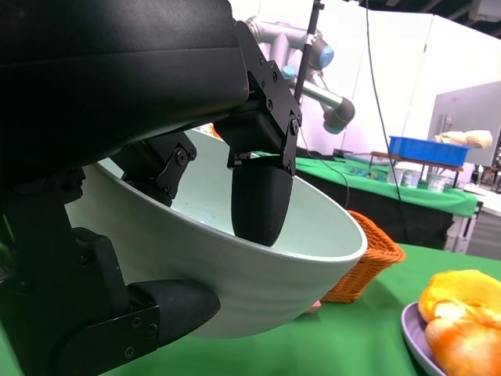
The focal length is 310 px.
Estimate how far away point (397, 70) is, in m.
2.033
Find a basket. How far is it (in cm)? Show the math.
Position in the image: (439, 153)
Opposite edges: (426, 161), (430, 141)
Size in pixels = sqrt((430 - 426)^2 + (161 - 141)^2) = 20 px
True size: about 7.3 cm
Distance = focal length * true size / size in pixels = 310 * 7.3 / 20 = 113.2 cm
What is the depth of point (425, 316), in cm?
34.8
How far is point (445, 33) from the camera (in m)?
2.009
